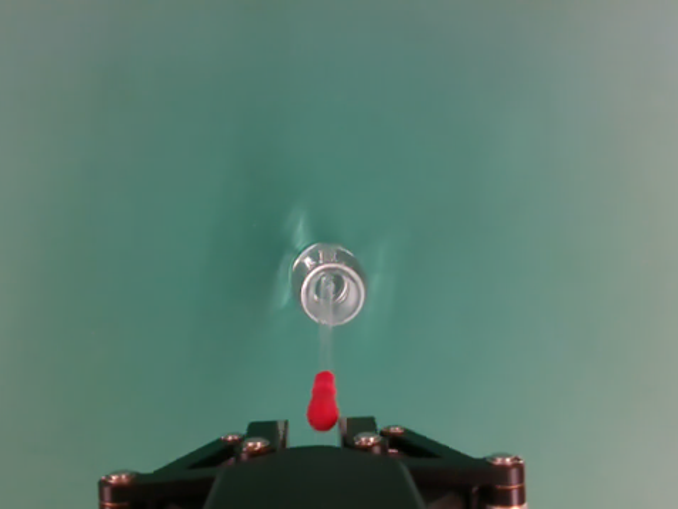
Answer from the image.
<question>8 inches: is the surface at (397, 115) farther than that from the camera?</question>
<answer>Yes.</answer>
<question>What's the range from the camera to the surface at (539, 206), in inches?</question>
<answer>17.7</answer>
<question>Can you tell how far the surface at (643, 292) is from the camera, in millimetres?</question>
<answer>465</answer>
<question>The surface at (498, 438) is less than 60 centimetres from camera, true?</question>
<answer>Yes.</answer>
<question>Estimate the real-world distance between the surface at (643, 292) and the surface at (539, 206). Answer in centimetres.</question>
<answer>9.9</answer>
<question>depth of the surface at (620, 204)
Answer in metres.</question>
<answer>0.454</answer>
